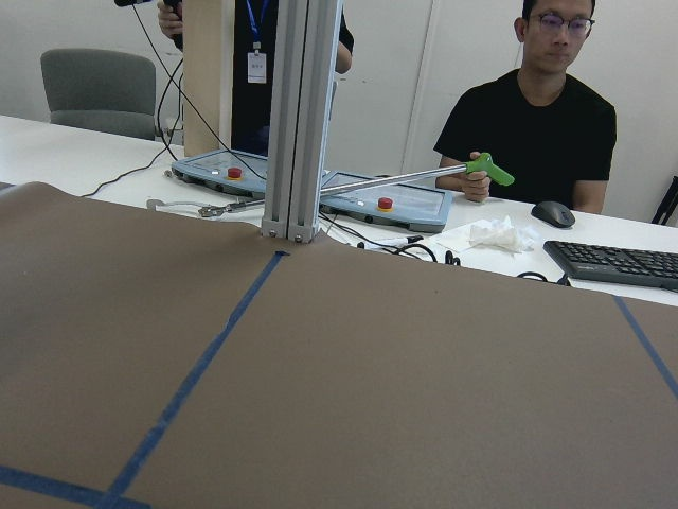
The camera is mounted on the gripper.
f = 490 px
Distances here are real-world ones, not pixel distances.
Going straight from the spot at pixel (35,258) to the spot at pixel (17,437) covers 10.0 inches.
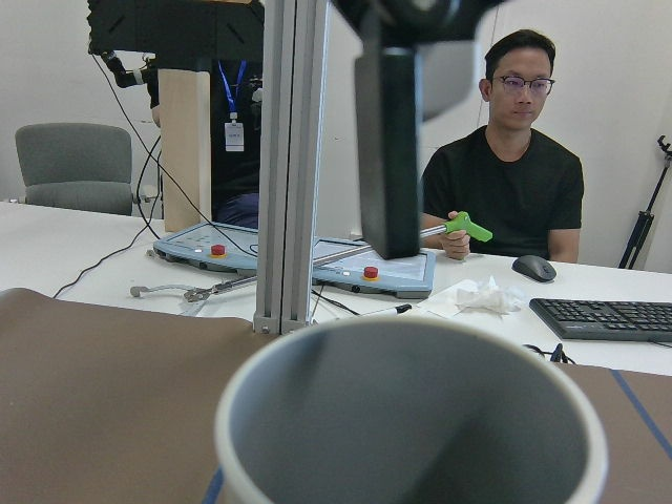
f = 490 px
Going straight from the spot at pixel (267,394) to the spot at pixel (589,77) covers 99.4 inches.
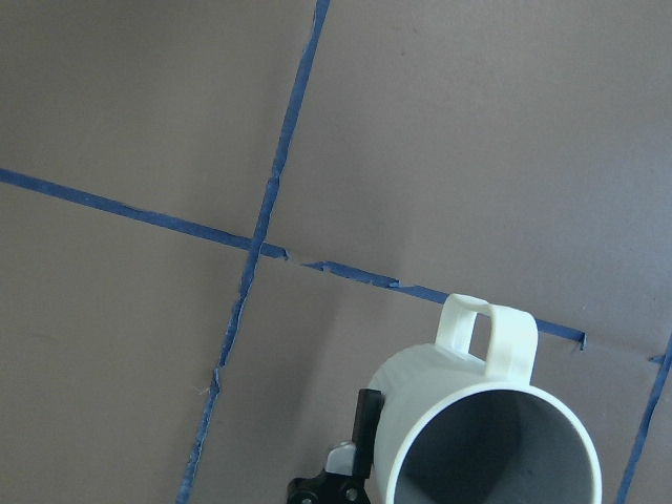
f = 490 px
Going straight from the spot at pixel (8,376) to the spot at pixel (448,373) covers 13.8 inches.
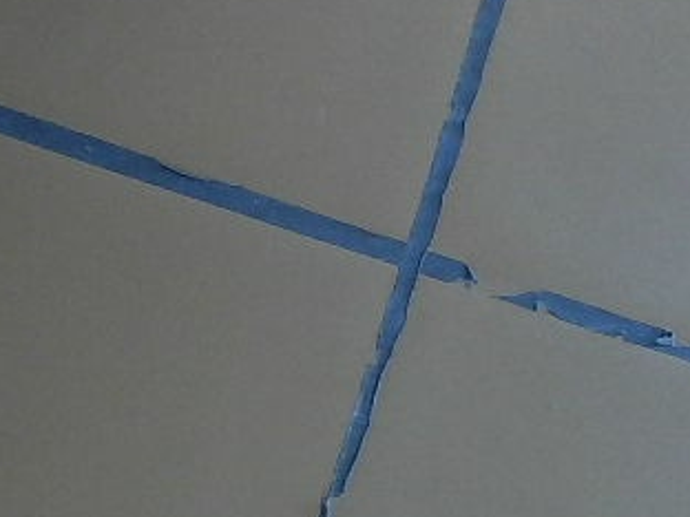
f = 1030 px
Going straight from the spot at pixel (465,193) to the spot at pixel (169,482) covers 6.6 inches.
